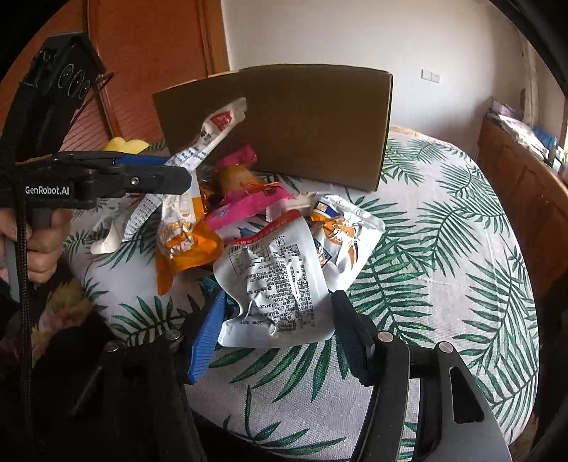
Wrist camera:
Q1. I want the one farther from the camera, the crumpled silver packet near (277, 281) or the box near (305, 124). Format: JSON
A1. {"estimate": "box"}

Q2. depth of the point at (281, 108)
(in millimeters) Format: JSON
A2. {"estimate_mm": 185}

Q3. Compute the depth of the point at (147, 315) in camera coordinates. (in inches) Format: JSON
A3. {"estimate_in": 5.2}

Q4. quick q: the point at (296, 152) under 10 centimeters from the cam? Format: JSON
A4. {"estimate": false}

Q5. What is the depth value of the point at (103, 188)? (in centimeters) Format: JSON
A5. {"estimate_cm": 7.3}

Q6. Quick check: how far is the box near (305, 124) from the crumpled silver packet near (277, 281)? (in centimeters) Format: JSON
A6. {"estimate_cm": 15.4}

